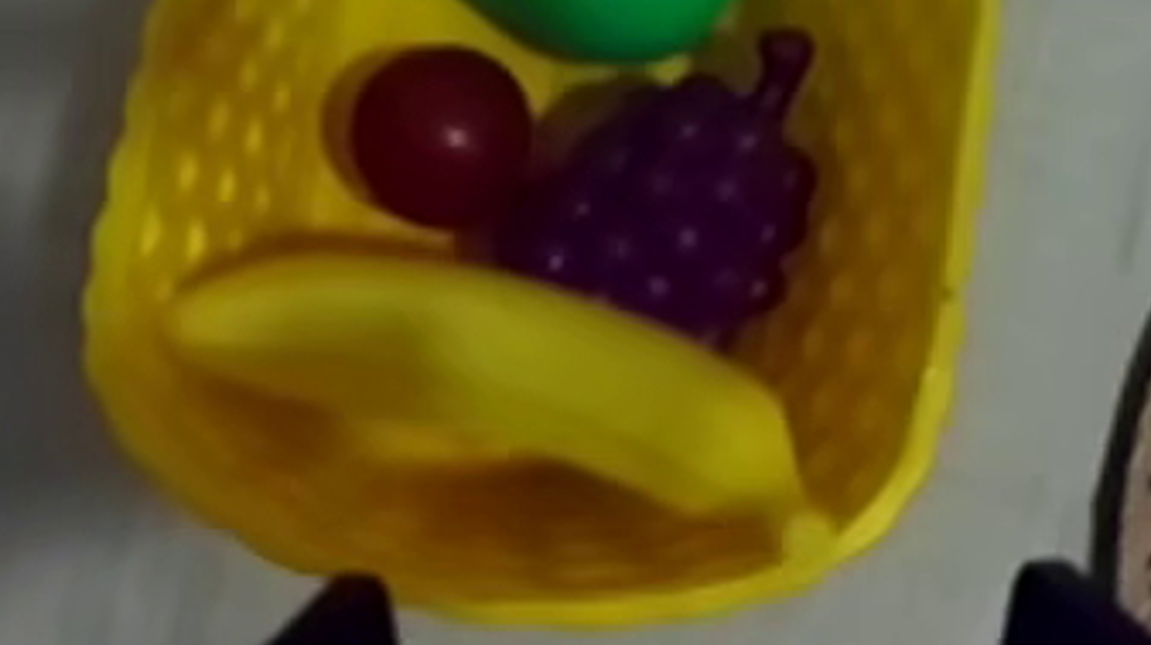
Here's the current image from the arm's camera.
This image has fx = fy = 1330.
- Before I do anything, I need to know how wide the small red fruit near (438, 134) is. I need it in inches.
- 1.9 inches
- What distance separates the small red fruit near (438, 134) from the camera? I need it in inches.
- 13.0 inches
